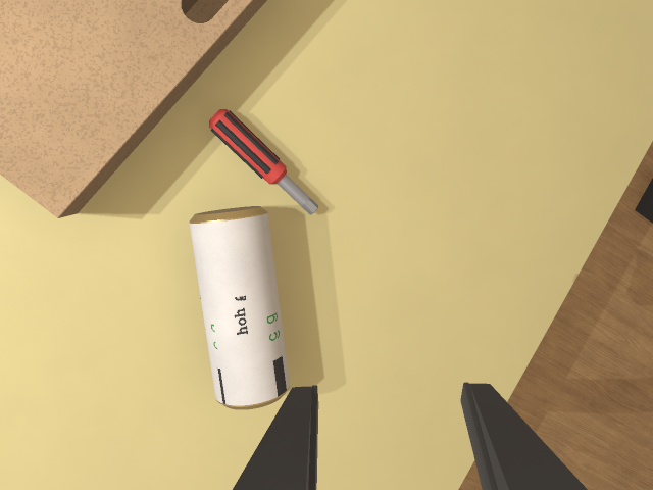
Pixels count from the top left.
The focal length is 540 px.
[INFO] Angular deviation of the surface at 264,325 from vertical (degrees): 61
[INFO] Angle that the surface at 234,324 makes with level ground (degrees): 16
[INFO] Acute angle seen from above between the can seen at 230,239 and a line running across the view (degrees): 83
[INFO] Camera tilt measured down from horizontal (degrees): 75
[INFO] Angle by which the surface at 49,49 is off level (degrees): 0
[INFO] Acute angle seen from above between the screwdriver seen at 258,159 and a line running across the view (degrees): 43
